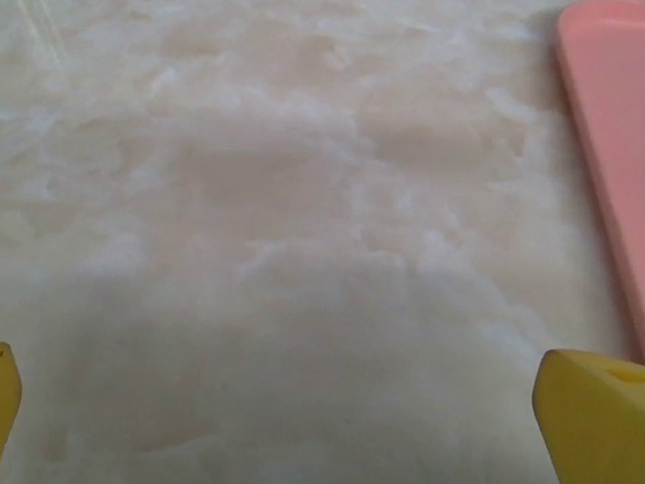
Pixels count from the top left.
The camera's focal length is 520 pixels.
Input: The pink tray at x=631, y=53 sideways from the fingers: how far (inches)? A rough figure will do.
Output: right 7
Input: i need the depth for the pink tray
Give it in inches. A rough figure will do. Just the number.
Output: 10
